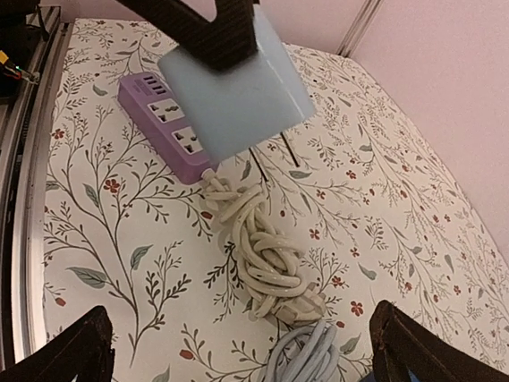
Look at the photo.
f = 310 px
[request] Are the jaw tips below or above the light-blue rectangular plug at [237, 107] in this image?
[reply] below
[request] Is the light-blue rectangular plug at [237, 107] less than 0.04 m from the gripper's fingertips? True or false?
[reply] false
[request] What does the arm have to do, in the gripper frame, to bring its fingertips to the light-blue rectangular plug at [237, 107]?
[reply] left: 0.001 m; up: 0.064 m; forward: 0.032 m
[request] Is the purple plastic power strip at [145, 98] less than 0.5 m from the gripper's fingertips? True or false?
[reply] true
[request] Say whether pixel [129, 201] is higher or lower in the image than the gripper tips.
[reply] higher
